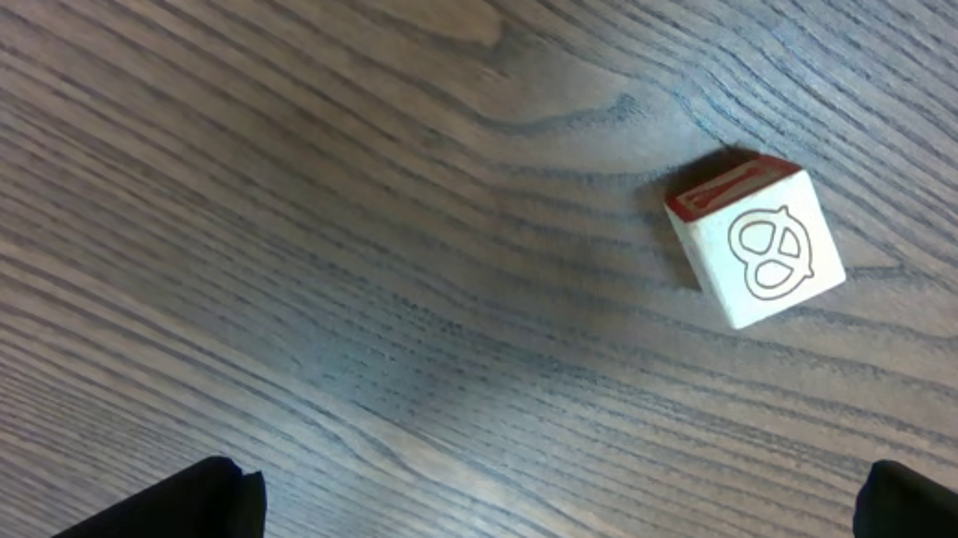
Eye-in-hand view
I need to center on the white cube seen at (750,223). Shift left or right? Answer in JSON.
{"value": "right"}

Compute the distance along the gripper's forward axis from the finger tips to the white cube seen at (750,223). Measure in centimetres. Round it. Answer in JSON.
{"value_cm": 6}

